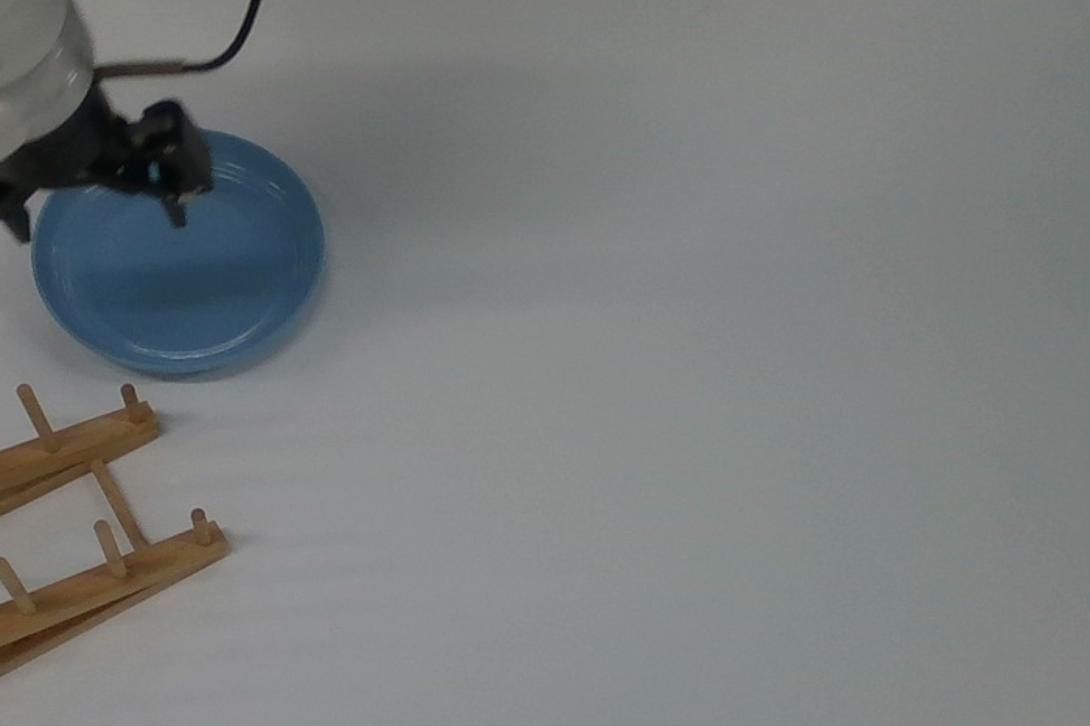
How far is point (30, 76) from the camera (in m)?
0.615
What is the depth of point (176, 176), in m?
0.781
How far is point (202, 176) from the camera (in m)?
0.770
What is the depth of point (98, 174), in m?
0.745
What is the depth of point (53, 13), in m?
0.611
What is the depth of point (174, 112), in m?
0.737
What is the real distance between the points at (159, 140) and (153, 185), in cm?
4.6
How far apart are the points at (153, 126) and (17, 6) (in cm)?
15.8
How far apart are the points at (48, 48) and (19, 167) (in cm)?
8.9
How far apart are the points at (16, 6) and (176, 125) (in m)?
0.163
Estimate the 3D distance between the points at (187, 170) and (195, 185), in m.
0.019
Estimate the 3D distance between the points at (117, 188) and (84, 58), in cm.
11.9
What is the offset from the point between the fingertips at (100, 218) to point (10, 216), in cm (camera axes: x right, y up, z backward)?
-4.4, -0.5, 3.5
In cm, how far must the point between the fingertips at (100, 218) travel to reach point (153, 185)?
7.2
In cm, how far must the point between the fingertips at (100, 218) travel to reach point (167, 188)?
7.3
